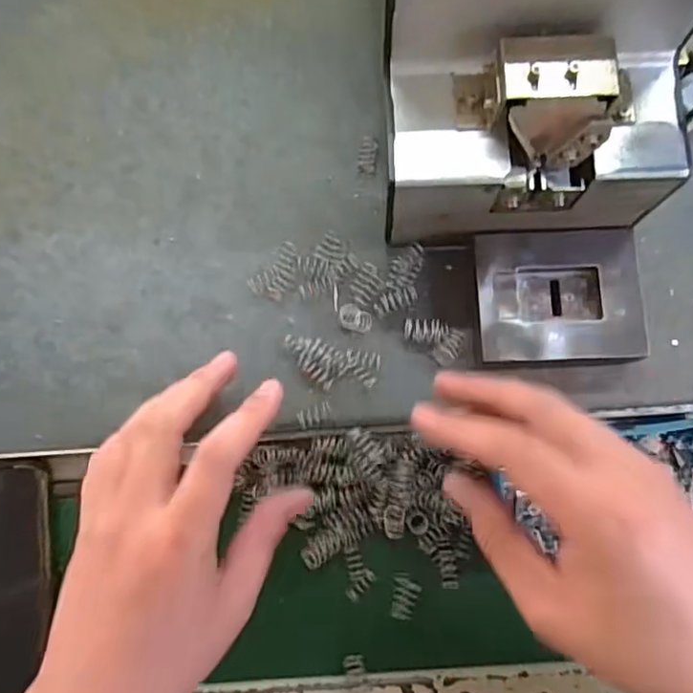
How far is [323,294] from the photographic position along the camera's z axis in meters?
0.325

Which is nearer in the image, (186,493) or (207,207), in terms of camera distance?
(186,493)

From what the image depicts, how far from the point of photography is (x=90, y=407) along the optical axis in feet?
1.050

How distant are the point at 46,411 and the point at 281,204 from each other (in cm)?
16.6

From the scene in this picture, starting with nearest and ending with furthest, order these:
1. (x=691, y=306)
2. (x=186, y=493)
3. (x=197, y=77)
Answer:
(x=186, y=493)
(x=691, y=306)
(x=197, y=77)

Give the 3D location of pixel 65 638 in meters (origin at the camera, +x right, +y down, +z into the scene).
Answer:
(-0.116, 0.120, 0.257)

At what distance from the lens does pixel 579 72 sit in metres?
0.228

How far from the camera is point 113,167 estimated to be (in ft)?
1.135

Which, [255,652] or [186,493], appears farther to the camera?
[255,652]

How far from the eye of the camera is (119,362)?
12.80 inches

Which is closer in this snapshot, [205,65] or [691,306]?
[691,306]

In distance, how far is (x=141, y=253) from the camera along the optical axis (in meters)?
0.335

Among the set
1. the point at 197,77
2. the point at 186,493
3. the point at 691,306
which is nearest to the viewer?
the point at 186,493

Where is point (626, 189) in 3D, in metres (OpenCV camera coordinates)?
(0.137, -0.077, 0.291)

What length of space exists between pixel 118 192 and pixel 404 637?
11.48 inches

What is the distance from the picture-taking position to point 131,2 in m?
0.365

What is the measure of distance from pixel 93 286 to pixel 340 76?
0.184m

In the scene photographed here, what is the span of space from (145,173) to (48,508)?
194 millimetres

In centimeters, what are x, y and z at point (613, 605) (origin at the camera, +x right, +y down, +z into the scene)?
(9.0, 8.7, 20.7)

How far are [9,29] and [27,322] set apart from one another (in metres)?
0.187

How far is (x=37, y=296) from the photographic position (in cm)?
33.1

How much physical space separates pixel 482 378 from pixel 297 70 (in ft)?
0.710

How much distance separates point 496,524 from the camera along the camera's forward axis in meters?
0.237
